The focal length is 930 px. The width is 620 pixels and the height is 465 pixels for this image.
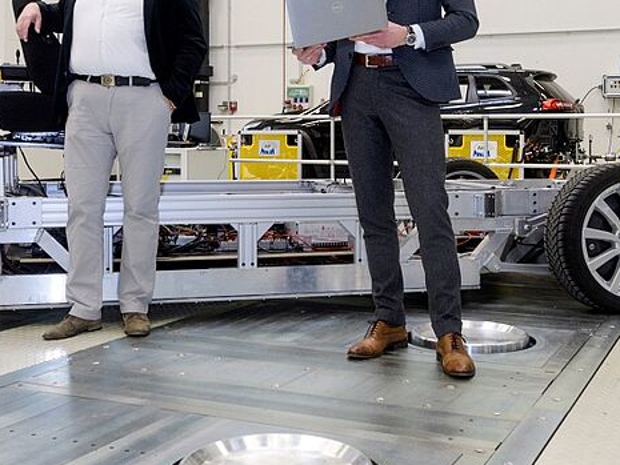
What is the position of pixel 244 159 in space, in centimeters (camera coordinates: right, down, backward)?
(-61, -68, -863)

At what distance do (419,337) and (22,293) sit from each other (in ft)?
4.66

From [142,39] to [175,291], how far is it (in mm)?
952

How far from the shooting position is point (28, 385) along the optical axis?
2591mm

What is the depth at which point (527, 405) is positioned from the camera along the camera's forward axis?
97.1 inches

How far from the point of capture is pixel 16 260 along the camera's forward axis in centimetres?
360

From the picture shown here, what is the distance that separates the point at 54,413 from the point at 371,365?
0.99m

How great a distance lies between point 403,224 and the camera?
4.41m

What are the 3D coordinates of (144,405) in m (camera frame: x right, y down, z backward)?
(-0.43, 0.45, -2.41)

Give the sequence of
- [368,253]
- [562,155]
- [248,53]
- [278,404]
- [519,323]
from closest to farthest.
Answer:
[278,404] < [368,253] < [519,323] < [562,155] < [248,53]

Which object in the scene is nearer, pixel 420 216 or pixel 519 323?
pixel 420 216

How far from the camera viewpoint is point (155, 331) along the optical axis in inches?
133

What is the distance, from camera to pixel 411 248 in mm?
3716

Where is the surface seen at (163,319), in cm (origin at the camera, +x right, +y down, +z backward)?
(-57, 34, -363)

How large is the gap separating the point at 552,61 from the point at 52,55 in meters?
9.98

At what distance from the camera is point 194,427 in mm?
2244

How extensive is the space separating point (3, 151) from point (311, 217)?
1.22 metres

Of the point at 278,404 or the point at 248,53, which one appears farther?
the point at 248,53

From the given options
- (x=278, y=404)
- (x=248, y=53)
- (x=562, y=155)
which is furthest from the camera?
(x=248, y=53)

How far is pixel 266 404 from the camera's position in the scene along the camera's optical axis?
244 centimetres

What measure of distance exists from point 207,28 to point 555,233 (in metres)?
11.5

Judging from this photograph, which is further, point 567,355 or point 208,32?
point 208,32

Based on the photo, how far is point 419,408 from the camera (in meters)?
2.43
